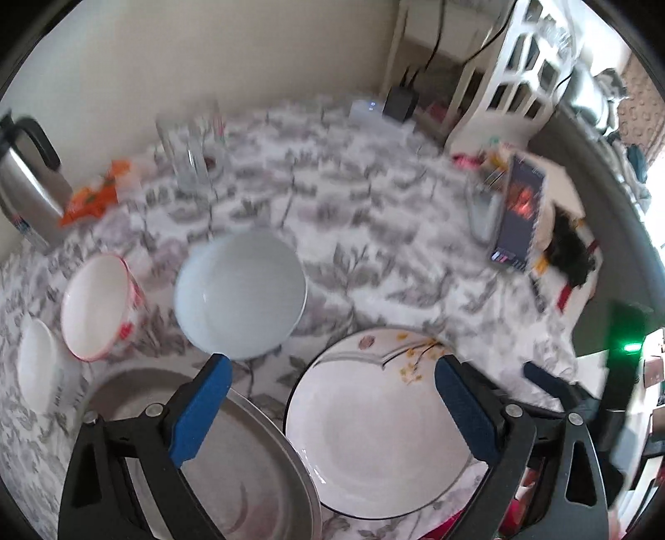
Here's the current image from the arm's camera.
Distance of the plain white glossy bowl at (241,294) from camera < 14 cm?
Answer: No
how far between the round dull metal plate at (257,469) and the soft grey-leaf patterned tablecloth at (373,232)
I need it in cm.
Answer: 27.3 cm
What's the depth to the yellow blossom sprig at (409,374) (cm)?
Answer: 23.1 cm
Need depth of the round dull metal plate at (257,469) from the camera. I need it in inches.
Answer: 6.4 in
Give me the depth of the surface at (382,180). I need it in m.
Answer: 0.333 m
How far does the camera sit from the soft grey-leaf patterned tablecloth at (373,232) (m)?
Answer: 0.294 m
